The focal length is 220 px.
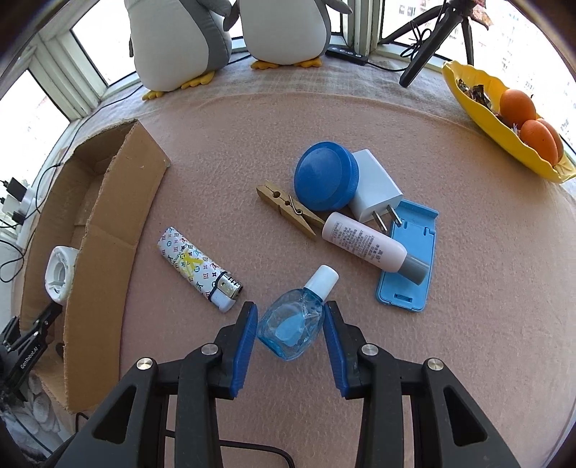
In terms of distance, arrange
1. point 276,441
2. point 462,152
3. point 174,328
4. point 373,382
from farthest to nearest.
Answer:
1. point 462,152
2. point 174,328
3. point 276,441
4. point 373,382

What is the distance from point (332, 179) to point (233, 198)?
0.08m

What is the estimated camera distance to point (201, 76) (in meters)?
0.25

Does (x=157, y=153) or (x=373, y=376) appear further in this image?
(x=157, y=153)

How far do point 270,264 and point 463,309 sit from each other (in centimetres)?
14.9

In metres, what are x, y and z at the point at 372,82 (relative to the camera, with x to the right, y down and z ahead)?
(0.109, -0.220, 0.215)

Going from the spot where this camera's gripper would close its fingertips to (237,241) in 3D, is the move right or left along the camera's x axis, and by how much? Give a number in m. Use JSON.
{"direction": "left", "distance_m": 0.039}

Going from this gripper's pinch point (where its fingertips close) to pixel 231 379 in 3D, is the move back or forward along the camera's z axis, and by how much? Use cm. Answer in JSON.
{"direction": "back", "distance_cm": 6.3}

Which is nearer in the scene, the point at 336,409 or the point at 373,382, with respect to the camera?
the point at 373,382

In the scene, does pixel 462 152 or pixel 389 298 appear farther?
pixel 462 152

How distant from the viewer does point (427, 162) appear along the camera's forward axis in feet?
0.54

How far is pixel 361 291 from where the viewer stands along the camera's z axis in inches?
5.47

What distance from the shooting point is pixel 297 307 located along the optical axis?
0.12m

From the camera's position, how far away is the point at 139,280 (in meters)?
0.16

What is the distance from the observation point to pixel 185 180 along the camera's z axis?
18.6 centimetres

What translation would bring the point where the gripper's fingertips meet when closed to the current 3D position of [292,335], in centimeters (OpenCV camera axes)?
(0.1, 0.8, -1.8)

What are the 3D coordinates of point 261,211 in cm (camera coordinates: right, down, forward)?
(-2.1, -2.9, 16.5)

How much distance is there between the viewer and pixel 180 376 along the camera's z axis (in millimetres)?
61

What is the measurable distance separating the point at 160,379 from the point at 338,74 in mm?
348

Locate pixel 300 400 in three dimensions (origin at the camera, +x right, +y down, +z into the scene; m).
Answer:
(0.007, 0.097, 0.121)

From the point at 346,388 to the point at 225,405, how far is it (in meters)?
0.11

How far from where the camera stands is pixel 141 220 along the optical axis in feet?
0.54

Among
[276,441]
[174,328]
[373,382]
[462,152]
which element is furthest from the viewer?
[462,152]

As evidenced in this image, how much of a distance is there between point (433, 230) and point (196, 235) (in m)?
0.18

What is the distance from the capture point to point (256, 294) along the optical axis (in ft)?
0.48

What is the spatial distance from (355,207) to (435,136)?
0.15 m

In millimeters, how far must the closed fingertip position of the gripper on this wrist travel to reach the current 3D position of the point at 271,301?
19
